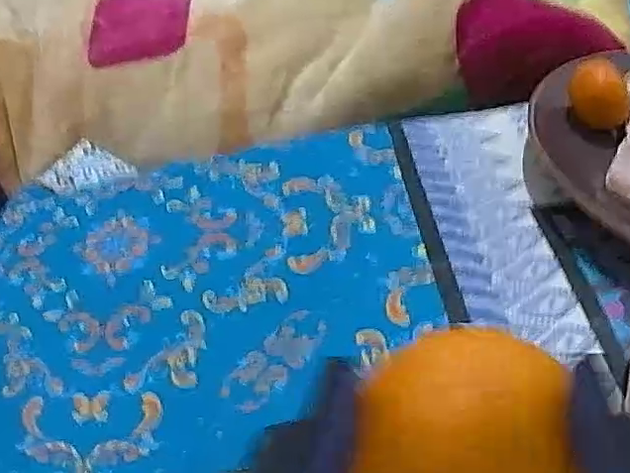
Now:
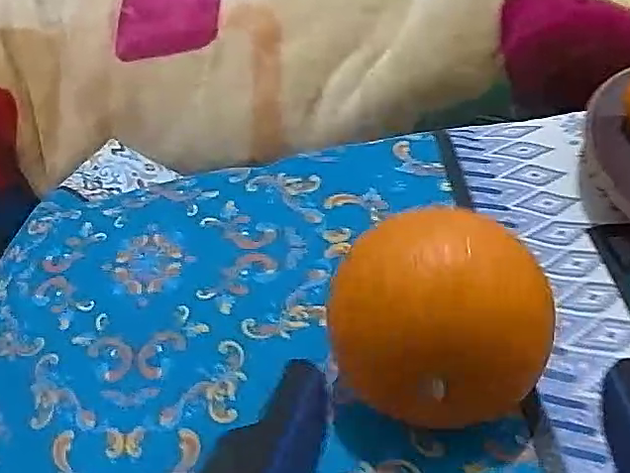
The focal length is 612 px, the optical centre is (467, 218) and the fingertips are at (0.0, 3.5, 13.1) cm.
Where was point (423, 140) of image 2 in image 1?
[376, 130]
